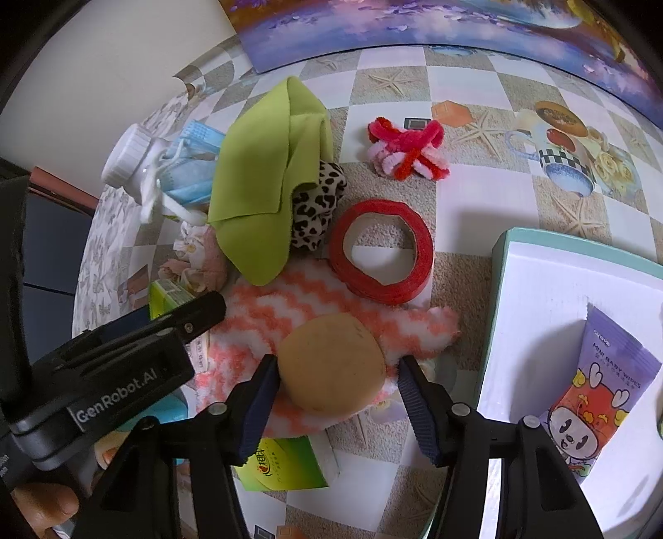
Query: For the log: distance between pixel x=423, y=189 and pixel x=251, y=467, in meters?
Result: 0.195 metres.
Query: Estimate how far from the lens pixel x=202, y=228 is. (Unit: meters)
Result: 0.155 metres.
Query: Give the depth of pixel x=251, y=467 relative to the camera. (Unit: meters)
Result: 0.120 metres.
